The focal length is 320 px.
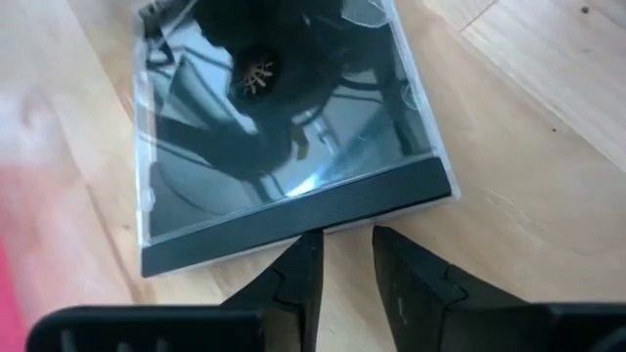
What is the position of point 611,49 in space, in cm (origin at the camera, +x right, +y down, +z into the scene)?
(9.2, -4.0, 9.8)

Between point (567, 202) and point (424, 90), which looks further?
point (424, 90)

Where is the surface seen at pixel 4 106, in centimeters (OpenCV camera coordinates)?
(-22.9, -5.3, 23.1)

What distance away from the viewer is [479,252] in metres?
0.104

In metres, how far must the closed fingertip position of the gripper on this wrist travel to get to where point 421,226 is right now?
0.028

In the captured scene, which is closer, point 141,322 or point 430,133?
point 141,322

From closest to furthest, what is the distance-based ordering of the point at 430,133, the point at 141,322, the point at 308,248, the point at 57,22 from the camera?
the point at 141,322
the point at 308,248
the point at 430,133
the point at 57,22

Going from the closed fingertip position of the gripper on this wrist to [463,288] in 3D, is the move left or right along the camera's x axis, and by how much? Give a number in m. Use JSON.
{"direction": "right", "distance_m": 0.020}

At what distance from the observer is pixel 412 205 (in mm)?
103

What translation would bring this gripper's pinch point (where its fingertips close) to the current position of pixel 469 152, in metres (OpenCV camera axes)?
(0.044, -0.028, 0.000)

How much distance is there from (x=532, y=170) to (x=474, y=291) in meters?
0.061

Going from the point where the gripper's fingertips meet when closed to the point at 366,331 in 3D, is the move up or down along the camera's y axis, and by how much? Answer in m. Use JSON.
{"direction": "down", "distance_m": 0.037}

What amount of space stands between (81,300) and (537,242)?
0.216 m

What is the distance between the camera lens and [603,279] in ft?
0.297

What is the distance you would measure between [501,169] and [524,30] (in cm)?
5.0

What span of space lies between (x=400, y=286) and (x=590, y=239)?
0.204 ft

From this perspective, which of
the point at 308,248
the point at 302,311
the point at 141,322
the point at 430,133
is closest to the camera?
the point at 141,322

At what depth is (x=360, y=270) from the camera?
4.67 inches

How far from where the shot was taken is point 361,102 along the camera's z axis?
0.389 feet

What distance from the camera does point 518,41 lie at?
109mm

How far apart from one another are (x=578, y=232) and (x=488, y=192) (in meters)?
0.027

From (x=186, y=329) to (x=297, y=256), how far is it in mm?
46

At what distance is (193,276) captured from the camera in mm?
145

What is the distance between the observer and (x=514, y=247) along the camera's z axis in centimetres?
10.0

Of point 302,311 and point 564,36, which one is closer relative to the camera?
point 302,311

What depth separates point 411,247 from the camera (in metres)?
0.086

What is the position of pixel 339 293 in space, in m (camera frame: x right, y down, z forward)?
(0.009, 0.044, 0.120)
